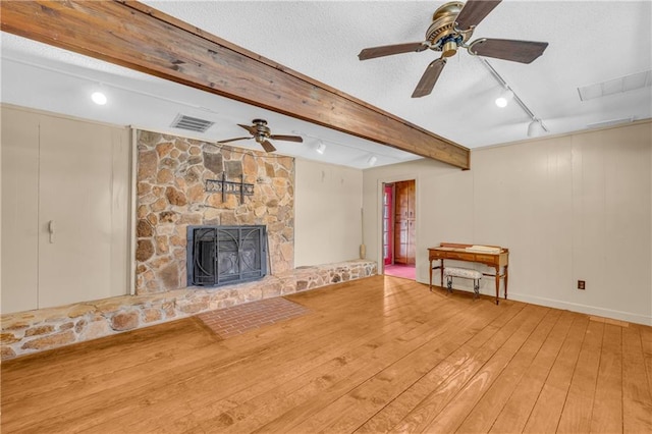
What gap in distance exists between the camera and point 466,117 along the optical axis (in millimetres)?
3117

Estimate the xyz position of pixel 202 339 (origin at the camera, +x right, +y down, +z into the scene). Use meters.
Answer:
(-1.26, 1.25, 2.82)

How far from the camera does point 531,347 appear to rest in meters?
2.64

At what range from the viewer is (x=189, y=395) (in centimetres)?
195

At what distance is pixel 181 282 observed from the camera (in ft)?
12.3

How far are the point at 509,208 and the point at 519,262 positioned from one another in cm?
81

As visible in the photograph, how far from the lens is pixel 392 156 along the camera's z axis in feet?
16.3

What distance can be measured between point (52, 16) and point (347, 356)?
291cm

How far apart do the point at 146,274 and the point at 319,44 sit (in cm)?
334

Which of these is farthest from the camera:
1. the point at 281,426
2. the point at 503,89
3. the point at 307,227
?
the point at 307,227

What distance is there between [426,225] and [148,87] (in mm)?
4526

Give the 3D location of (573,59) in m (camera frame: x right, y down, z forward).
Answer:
(1.78, -1.13, 1.99)

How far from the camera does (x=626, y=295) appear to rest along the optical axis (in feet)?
10.8

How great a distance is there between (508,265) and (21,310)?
237 inches

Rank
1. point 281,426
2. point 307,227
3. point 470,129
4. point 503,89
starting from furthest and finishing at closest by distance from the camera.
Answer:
point 307,227 → point 470,129 → point 503,89 → point 281,426

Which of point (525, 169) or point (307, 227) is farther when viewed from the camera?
point (307, 227)

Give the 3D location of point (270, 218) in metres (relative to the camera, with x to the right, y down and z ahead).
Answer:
(-0.94, 0.03, 4.69)

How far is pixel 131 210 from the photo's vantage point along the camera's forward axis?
135 inches

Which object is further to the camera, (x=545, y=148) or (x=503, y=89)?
(x=545, y=148)

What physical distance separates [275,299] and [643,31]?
4345mm

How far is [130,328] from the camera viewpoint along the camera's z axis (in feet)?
10.0

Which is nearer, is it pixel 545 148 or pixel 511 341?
pixel 511 341

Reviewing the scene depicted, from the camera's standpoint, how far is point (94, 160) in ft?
10.6
